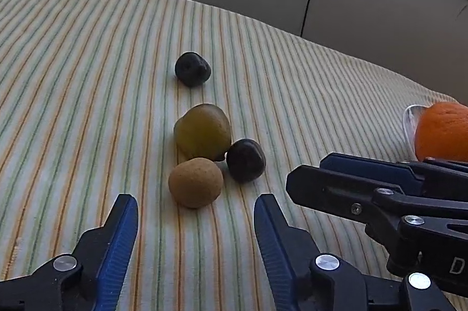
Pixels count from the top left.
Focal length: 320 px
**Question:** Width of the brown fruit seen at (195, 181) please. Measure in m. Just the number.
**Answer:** 0.026

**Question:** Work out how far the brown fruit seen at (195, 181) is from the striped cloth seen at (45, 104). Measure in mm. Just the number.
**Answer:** 99

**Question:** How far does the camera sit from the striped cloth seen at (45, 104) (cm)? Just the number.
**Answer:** 17.3

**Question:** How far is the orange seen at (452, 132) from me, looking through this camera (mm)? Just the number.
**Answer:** 164

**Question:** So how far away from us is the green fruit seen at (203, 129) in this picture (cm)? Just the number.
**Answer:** 16.9

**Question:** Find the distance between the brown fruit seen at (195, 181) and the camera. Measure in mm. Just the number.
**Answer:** 148

